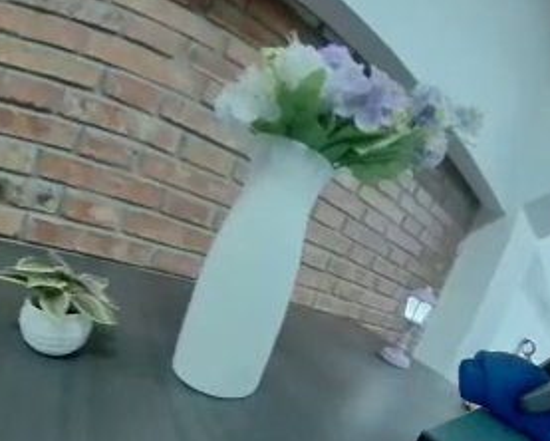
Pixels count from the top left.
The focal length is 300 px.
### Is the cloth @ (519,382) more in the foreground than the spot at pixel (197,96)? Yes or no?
yes

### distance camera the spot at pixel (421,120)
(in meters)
0.24

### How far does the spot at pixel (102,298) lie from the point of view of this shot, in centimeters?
23

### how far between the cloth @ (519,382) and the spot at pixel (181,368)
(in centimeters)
37

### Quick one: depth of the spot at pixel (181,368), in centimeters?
25

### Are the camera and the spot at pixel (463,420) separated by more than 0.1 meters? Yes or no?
yes

